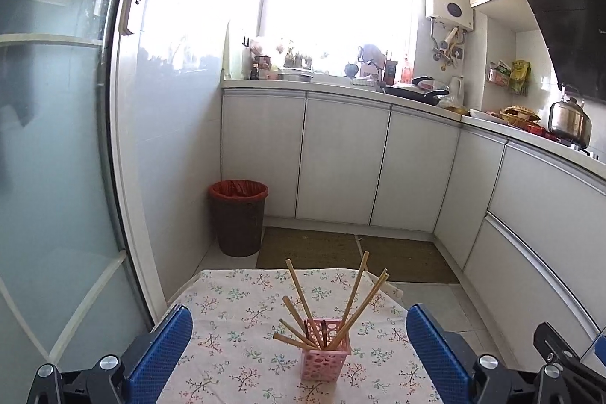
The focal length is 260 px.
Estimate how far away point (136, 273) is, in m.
0.435
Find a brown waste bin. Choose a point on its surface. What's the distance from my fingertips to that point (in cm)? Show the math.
Where the fingertips would meet: at (300, 303), depth ≈ 13.1 cm
Brown waste bin: at (237, 202), depth ≈ 104.8 cm
Forward = object depth - fingertip depth = 104.8 - 13.1 = 91.7 cm
Right of the fingertips ≈ -25.7 cm
Down from the fingertips ≈ -16.4 cm
Straight-line distance = sqrt(forward^2 + right^2 + down^2) = sqrt(91.7^2 + (-25.7)^2 + (-16.4)^2) = 96.6 cm
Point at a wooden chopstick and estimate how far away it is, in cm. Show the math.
Location: (347, 310)
Edge pixels: (341, 327), (367, 251)
Apparent size = sqrt((367 - 341)^2 + (327 - 251)^2) = 80 px
Physical size ≈ 14.1 cm
Depth = focal length * physical size / apparent size = 260 * 14.1 / 80 = 45.8 cm
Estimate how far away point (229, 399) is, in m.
0.377
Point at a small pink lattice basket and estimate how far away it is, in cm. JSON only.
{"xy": [321, 364], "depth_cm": 40.2}
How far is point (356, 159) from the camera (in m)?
1.231
